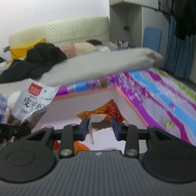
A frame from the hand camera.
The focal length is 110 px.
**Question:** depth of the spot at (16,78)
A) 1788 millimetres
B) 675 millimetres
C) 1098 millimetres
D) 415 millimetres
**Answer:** B) 675 millimetres

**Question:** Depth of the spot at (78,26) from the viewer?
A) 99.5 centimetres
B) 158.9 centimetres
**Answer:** B) 158.9 centimetres

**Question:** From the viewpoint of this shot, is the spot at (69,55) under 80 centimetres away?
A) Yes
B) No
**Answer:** B) No

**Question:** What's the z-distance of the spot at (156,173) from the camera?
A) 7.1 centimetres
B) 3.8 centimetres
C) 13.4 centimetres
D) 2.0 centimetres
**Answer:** B) 3.8 centimetres

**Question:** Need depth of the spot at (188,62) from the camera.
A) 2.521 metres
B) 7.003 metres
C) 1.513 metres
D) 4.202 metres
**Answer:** C) 1.513 metres

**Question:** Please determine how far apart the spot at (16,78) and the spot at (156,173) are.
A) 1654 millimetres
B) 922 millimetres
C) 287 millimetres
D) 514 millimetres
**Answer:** B) 922 millimetres

